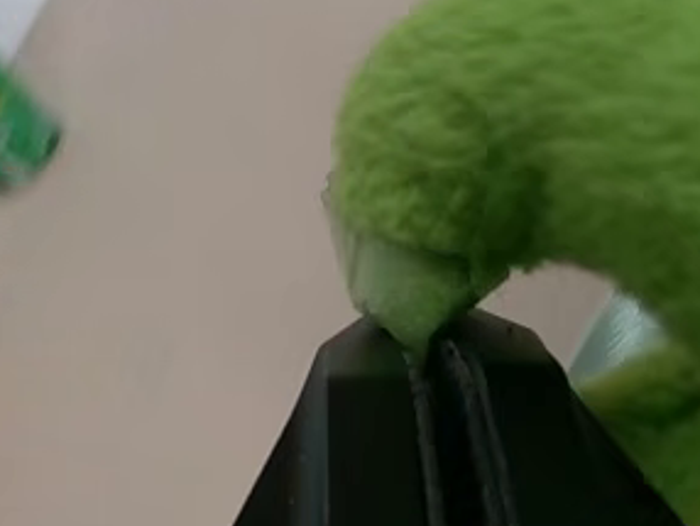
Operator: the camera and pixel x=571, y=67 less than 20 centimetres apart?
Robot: Yes
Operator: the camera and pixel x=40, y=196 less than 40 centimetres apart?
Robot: No
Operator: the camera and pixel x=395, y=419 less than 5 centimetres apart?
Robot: No
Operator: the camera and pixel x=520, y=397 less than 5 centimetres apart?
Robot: No
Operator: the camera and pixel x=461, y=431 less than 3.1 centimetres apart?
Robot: No
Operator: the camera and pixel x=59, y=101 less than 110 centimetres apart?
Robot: Yes
